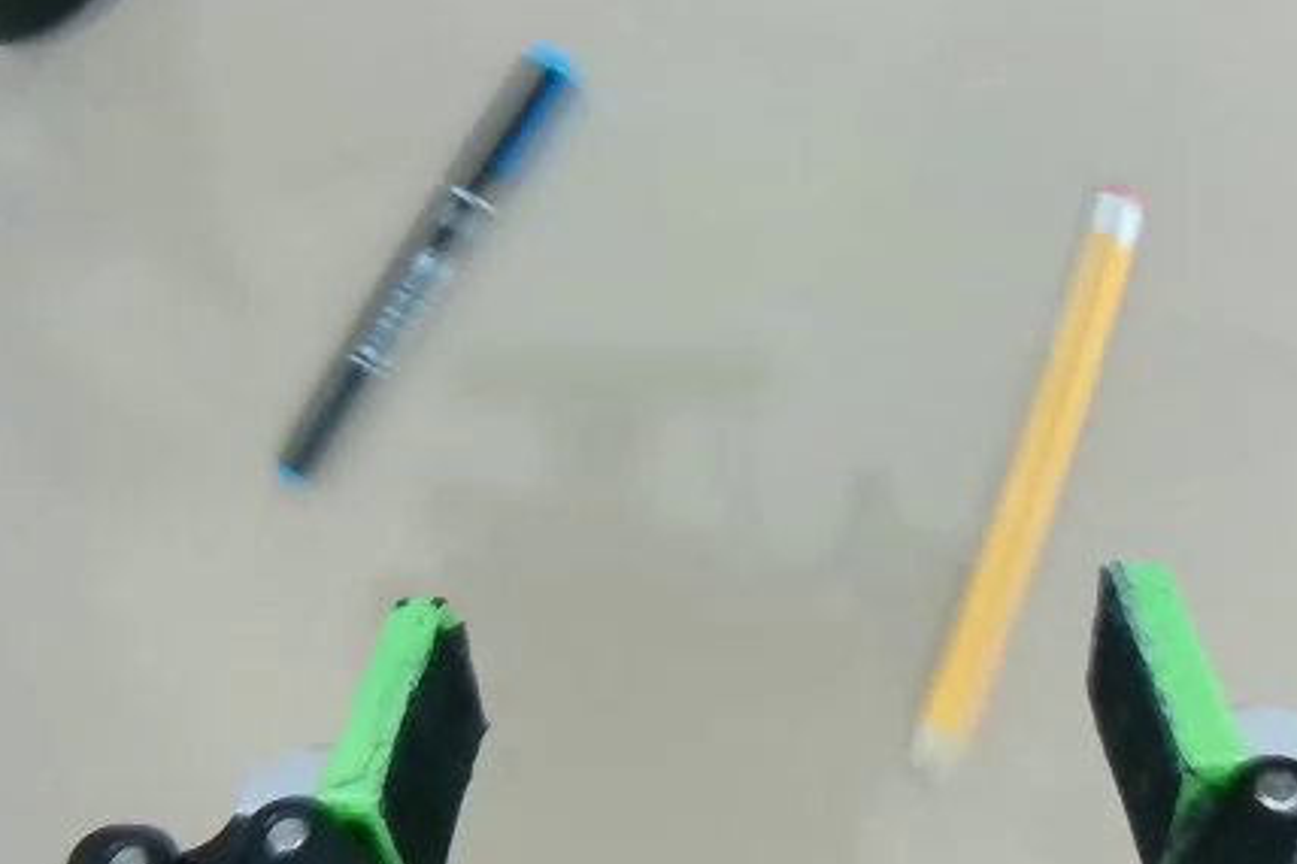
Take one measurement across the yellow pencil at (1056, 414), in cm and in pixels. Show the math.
True size ≈ 17.6 cm
Edges: (934, 766), (1131, 199)
Size in the image = √((1131 − 934)² + (766 − 199)²) = 600 px
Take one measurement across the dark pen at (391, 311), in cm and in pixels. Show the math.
True size ≈ 13.4 cm
Edges: (283, 474), (562, 55)
Size in the image = √((562 − 283)² + (474 − 55)²) = 503 px
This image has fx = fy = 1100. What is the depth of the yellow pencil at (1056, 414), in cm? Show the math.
Depth = focal length × true size / size in the image = 1100 × 17.6 / 600 = 32.3 cm
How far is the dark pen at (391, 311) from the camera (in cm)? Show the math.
Depth = focal length × true size / size in the image = 1100 × 13.4 / 503 = 29.3 cm
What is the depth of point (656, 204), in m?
0.29
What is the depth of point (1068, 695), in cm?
30.5
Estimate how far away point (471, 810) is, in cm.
27.3
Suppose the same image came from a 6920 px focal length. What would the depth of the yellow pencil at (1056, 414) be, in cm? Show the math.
Depth = focal length × true size / size in the image = 6920 × 17.6 / 600 = 203.0 cm
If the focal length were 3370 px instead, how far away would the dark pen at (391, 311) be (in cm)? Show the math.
Depth = focal length × true size / size in the image = 3370 × 13.4 / 503 = 89.8 cm
